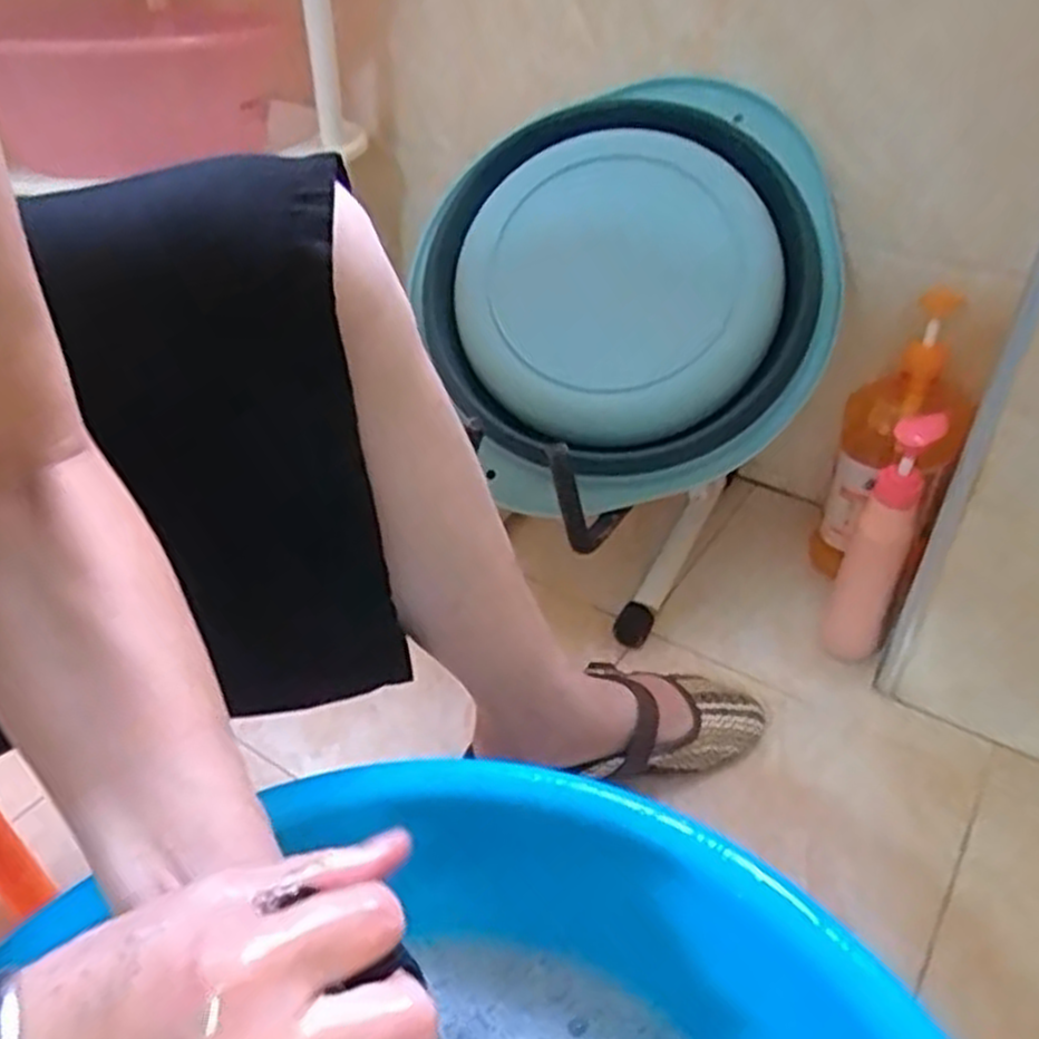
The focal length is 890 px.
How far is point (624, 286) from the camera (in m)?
0.74
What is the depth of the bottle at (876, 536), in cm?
75.9
